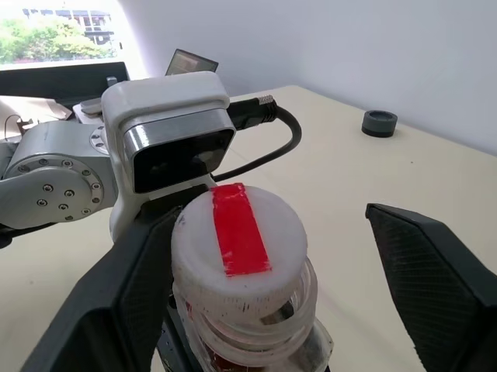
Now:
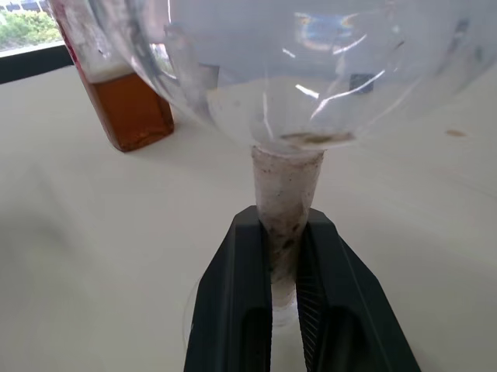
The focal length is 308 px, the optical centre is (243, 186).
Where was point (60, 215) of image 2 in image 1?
hidden
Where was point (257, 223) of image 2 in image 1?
on the gripper
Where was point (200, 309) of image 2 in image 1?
on the gripper
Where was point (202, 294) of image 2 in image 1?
on the gripper
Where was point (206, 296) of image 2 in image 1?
on the gripper
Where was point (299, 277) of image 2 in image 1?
on the gripper
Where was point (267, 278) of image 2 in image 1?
on the gripper
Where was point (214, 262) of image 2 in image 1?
on the gripper
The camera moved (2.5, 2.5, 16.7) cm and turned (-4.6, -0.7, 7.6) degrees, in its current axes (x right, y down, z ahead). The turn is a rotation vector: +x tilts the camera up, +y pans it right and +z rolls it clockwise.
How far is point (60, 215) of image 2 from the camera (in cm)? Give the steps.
In image 1: hidden, so can't triangulate
Estimated depth ≈ 20.2 cm
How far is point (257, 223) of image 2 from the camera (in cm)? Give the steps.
In image 1: it moves with the camera, so can't triangulate
Estimated depth ≈ 7.6 cm
